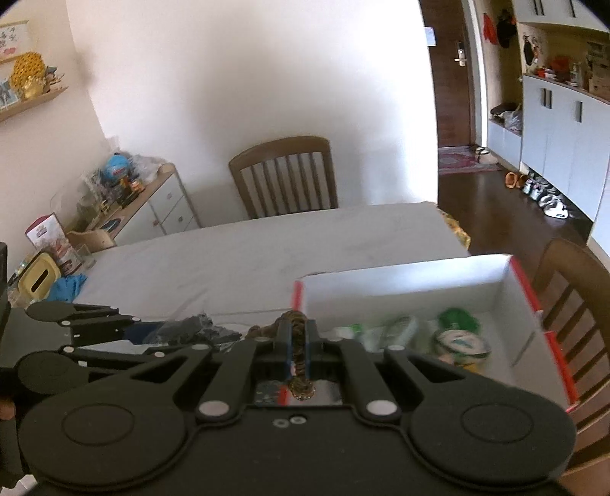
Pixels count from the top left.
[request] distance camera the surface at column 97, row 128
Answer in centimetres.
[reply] ~107.5 cm
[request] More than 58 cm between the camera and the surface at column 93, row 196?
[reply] yes
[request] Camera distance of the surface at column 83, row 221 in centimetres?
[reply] ~90.9 cm
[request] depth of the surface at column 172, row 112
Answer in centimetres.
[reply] ~110.1 cm
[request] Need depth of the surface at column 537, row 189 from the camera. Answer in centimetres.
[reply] ~159.9 cm
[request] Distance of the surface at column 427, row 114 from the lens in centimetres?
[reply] ~106.6 cm
